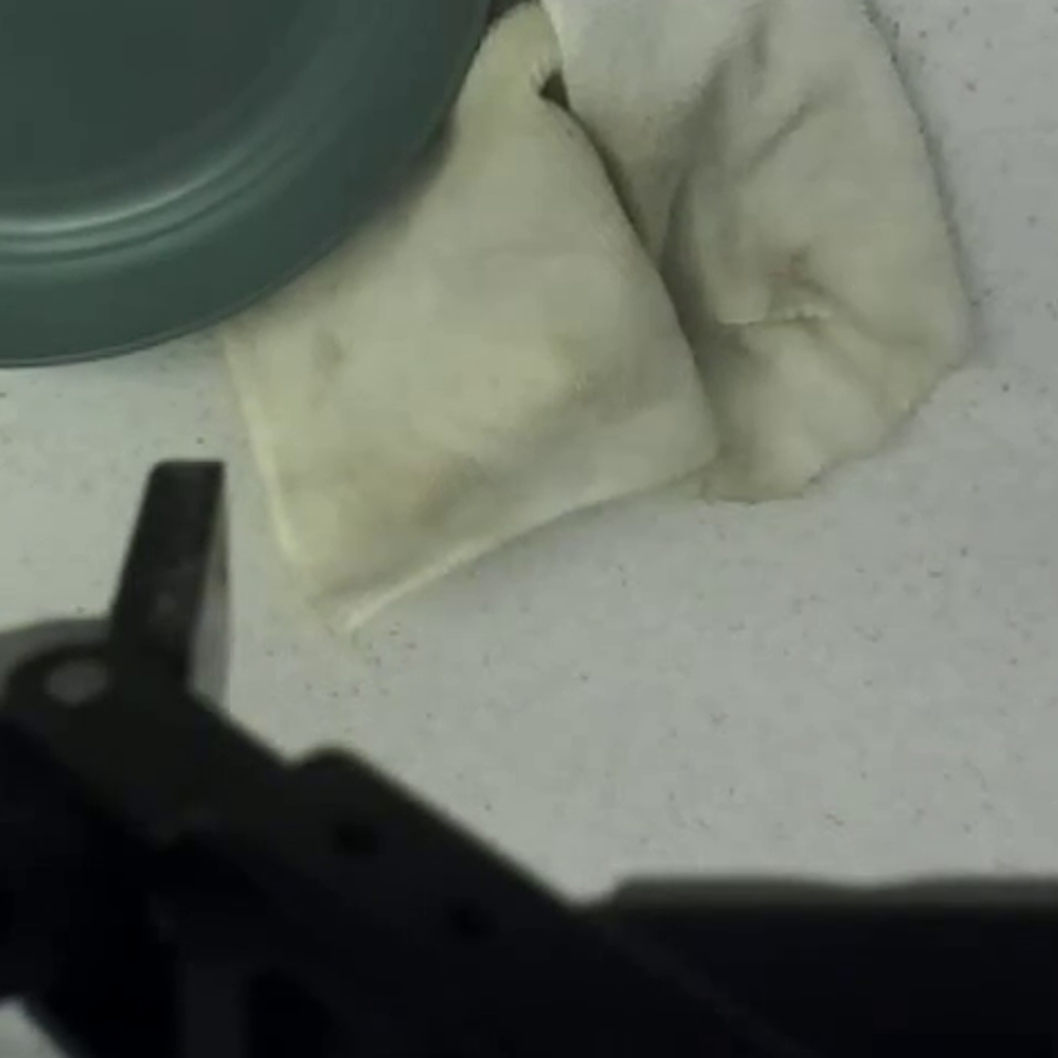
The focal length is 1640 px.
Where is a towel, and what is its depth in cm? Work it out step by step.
Position in the image: (639, 309)
Edges: (225, 357), (924, 147)
Size in the image = √((924 - 225)² + (357 - 147)²) = 730 px
True size ≈ 17.6 cm
Distance = focal length × true size / size in the image = 1640 × 17.6 / 730 = 39.5 cm
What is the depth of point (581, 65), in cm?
34.3
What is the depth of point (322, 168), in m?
0.39
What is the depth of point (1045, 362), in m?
0.42
